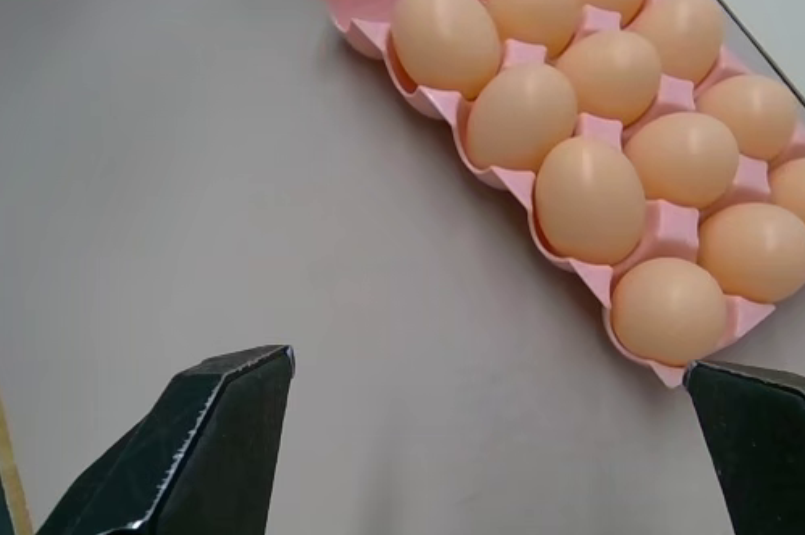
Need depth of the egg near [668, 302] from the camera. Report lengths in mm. 213
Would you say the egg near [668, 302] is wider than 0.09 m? No.
